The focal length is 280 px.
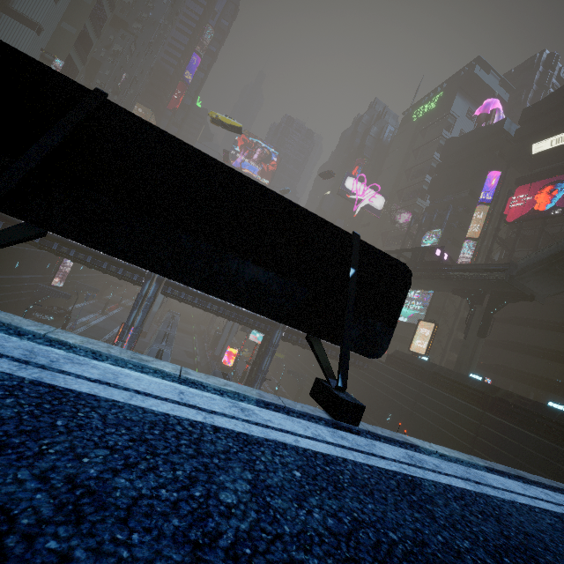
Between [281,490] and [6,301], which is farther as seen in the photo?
[6,301]

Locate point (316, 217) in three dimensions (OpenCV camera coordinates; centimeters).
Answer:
(63, -118, 513)

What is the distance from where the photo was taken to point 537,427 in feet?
62.0

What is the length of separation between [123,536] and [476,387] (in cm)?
2871

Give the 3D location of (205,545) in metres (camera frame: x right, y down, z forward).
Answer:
(-0.32, 1.10, 1.18)

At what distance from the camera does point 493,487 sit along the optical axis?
349 cm

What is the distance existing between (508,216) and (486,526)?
44.6 metres

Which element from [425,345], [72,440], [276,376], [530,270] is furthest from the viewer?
[276,376]

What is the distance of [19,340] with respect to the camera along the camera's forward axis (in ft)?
7.68

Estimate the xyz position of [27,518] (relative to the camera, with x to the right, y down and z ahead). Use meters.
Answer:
(-0.90, 0.84, 1.00)

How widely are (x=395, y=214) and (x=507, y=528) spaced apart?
249 feet

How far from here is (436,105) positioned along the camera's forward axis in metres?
73.0

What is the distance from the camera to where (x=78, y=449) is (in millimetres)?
1405

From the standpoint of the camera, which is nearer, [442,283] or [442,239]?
[442,283]

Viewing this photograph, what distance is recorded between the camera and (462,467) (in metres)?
3.90

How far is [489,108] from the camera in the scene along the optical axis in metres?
51.8

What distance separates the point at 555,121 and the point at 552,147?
485 centimetres

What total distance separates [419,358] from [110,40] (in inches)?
3540

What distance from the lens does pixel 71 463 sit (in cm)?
130

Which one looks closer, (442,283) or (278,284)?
(278,284)

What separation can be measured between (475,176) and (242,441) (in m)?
58.0

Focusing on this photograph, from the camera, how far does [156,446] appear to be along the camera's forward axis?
5.49 ft

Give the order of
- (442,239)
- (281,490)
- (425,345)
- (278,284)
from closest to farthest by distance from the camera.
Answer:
(281,490), (278,284), (425,345), (442,239)
